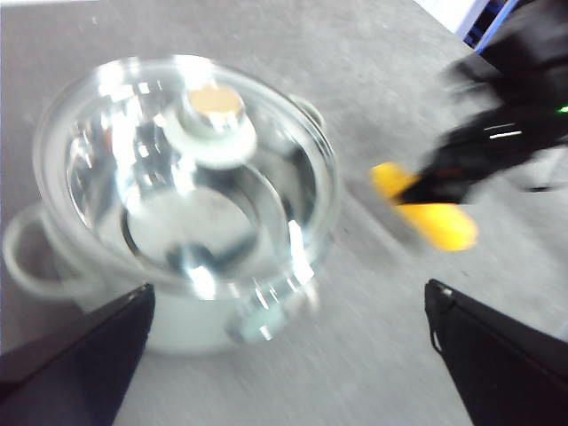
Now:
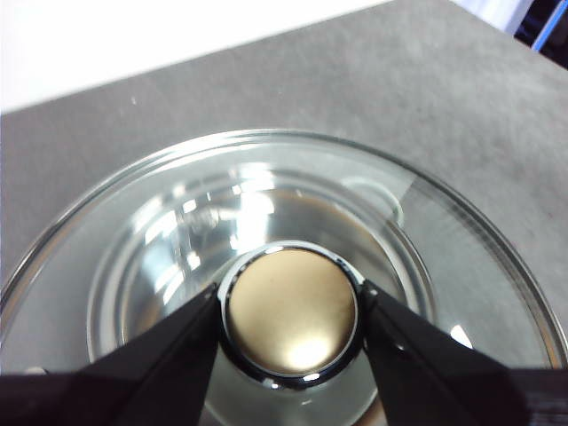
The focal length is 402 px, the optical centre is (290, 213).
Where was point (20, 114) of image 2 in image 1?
out of view
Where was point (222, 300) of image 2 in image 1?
moved
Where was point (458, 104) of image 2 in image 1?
[395, 77]
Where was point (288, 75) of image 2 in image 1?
[247, 26]
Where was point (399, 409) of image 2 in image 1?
on the gripper
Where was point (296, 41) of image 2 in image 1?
out of view
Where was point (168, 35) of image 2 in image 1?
out of view
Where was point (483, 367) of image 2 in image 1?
on the gripper
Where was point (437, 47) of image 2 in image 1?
[385, 28]
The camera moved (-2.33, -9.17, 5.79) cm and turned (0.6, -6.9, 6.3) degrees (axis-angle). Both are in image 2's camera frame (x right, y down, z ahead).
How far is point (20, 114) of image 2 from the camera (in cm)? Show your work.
In image 1: out of view, so can't triangulate
Estimated depth ≈ 54.5 cm
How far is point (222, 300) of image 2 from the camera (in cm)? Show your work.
In image 1: it moved, so can't triangulate
Estimated depth ≈ 11.7 cm
